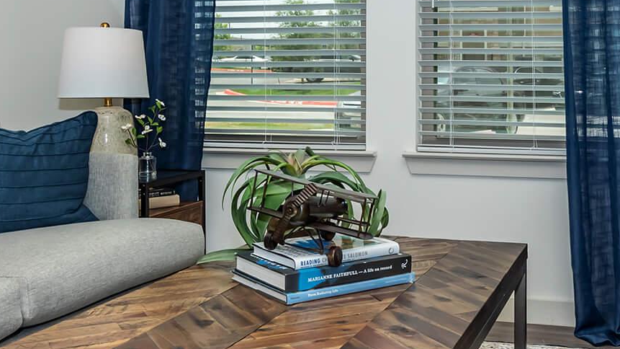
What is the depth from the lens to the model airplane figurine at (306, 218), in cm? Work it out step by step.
Edges: (250, 205), (371, 235)
True size parallel to the image plane ≈ 26.3 cm
Size in the image = √((371 - 250)² + (235 - 205)²) = 125 px
Focal length ≈ 940 px
Depth = focal length · true size / size in the image = 940 · 26.3 / 125 = 197.8 cm
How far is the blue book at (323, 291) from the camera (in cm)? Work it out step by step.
Edges: (233, 280), (414, 278)
True size parallel to the image plane ≈ 36.8 cm
Size in the image = √((414 - 233)² + (280 - 278)²) = 181 px
Depth = focal length · true size / size in the image = 940 · 36.8 / 181 = 191.1 cm
